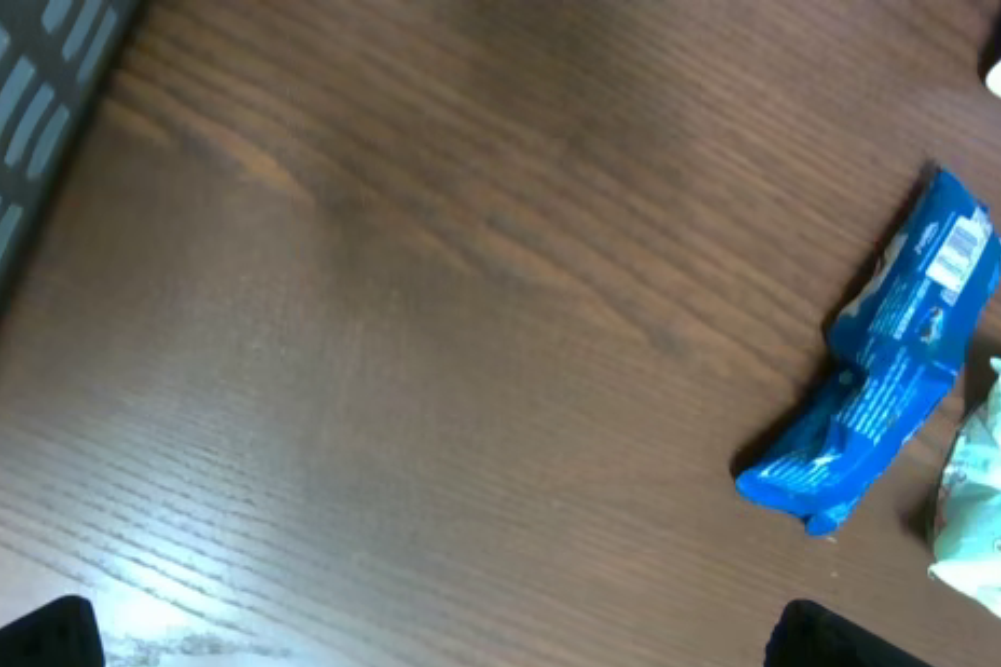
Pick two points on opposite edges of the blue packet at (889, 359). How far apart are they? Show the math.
Real span ≈ 16.1 cm
Edges: (786, 510), (987, 216)
Span in pixels = √((987 − 786)² + (510 − 216)²) = 356 px
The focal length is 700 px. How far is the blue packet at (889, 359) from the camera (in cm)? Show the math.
Distance = focal length × real span / span in pixels = 700 × 16.1 / 356 = 31.7 cm
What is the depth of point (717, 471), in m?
0.329
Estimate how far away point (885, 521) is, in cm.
34.8
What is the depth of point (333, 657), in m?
0.303
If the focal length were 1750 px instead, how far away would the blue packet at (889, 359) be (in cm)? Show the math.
Distance = focal length × real span / span in pixels = 1750 × 16.1 / 356 = 79.1 cm
